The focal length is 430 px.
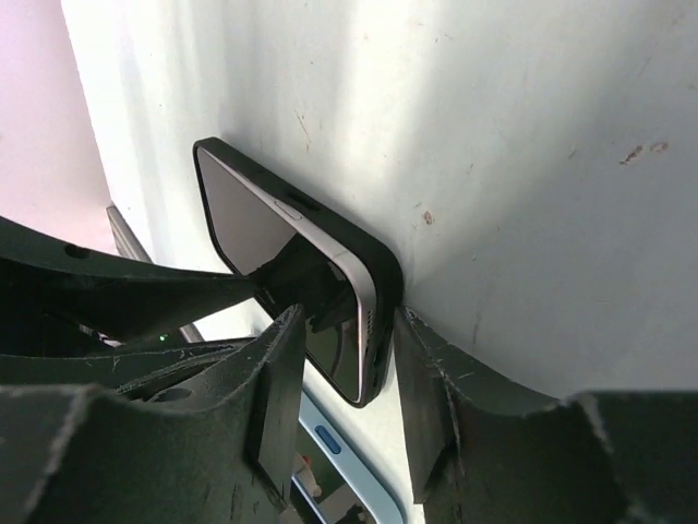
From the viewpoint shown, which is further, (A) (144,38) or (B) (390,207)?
(A) (144,38)

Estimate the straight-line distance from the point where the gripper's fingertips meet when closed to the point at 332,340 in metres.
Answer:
0.03

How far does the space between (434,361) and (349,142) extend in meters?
0.09

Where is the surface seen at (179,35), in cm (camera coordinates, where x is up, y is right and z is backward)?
(13.1, -9.9, -24.0)

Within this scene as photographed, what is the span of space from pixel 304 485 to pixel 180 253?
9.25 inches

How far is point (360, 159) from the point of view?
145 millimetres

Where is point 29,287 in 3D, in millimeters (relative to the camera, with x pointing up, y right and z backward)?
(-9, -127, -165)

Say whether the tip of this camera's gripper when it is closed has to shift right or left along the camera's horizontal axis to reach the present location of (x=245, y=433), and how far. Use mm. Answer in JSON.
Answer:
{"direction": "left", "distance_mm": 17}

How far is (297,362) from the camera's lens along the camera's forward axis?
0.429 feet

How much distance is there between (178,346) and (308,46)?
0.13 m

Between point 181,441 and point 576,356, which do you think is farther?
point 576,356

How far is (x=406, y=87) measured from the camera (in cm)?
11.9

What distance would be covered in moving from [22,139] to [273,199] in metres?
0.57

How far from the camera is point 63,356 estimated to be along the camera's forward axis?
178 millimetres

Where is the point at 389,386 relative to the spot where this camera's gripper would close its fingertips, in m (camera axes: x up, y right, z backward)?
(-0.032, 0.016, -0.022)

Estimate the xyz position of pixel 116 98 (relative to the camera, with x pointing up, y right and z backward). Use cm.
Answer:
(16.4, -23.4, -41.6)

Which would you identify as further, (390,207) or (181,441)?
(390,207)

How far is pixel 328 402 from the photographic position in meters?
0.22

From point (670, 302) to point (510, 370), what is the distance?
0.153 ft

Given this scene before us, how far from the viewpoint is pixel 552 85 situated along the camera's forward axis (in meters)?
0.09

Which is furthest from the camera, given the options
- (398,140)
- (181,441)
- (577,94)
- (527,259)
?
(398,140)

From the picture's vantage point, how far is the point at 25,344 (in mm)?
163

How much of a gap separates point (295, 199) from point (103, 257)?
0.291ft

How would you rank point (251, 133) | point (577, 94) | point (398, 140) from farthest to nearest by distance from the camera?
1. point (251, 133)
2. point (398, 140)
3. point (577, 94)

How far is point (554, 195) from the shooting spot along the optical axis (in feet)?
0.31

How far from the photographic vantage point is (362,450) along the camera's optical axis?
208 millimetres

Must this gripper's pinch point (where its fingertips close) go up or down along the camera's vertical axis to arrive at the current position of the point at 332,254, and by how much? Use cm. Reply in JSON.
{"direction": "up", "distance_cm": 2.0}
